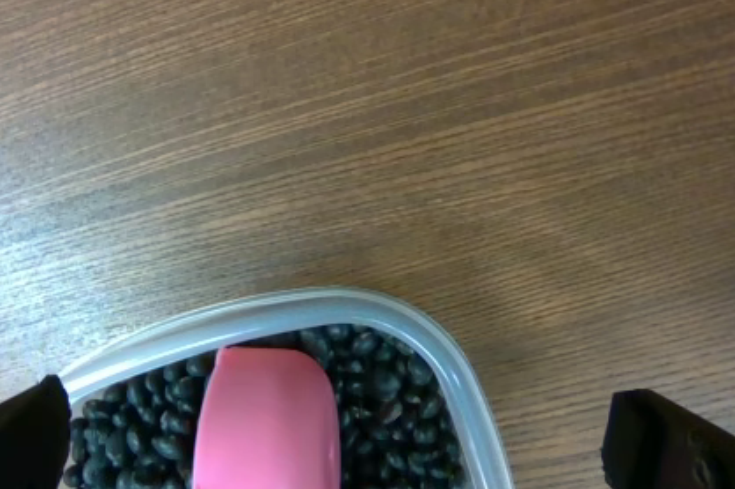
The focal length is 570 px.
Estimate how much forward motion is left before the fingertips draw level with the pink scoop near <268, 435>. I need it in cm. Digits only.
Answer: 5.3
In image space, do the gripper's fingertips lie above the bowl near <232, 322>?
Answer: no
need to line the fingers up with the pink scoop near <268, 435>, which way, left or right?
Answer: left
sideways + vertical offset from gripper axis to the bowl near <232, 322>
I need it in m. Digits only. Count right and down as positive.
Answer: [-0.035, 0.034]
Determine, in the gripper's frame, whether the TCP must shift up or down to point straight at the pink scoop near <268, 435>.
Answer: down
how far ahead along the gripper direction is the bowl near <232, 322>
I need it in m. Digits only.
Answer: 0.073
